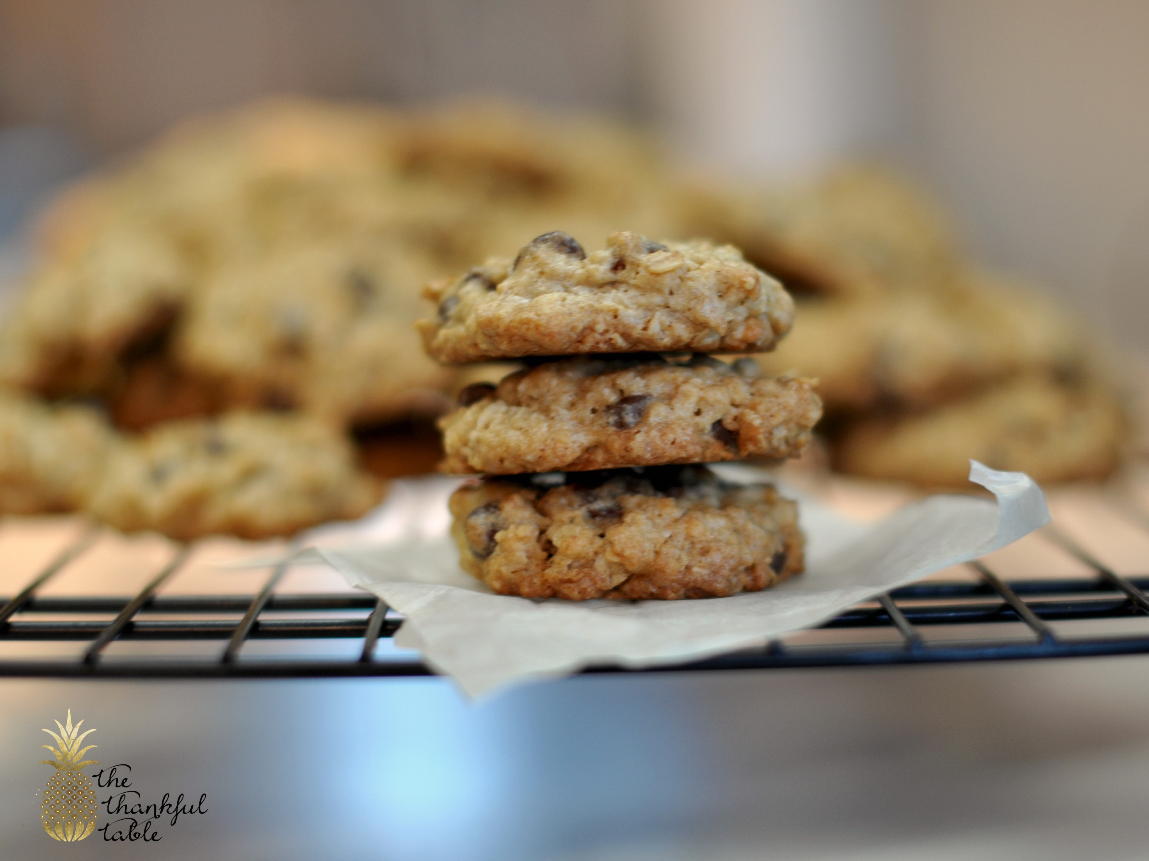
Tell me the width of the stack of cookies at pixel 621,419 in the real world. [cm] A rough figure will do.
6 centimetres
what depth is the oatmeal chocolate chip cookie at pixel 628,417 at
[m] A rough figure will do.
0.19 metres
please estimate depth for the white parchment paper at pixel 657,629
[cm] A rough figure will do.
18 centimetres
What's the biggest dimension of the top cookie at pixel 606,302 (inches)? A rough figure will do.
2 inches
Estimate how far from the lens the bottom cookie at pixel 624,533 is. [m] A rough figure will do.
0.20 metres
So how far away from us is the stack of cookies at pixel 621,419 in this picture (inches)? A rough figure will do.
8 inches
